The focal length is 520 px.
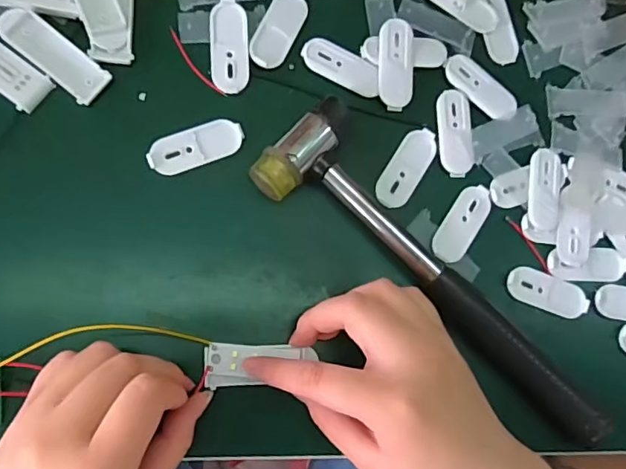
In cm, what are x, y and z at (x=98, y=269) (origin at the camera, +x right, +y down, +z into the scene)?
(-11.0, 1.9, 26.5)

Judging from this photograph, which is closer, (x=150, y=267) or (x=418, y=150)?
(x=150, y=267)

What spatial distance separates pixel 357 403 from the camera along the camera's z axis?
0.222m

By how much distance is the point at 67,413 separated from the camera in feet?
0.649

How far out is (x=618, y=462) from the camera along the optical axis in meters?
0.842

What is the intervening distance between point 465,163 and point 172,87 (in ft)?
0.547

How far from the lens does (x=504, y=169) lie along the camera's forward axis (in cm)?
30.7

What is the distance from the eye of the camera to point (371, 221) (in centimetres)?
27.5

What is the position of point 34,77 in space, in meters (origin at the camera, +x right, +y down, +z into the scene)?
(-0.139, -0.077, 0.269)

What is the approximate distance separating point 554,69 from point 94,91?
0.864ft

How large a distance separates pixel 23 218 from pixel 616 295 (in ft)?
1.081

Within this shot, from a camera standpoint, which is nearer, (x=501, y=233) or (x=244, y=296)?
(x=244, y=296)

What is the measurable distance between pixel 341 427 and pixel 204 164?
5.94 inches

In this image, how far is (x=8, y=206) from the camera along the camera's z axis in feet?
0.858

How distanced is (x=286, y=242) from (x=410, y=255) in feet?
0.216

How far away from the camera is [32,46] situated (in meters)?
0.270

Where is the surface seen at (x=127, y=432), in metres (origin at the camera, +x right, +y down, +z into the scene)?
(-0.072, 0.078, 0.197)

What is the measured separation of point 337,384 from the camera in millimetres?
224

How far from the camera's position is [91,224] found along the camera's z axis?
0.267 m

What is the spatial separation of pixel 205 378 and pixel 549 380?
182 mm

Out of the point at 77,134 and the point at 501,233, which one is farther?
the point at 501,233
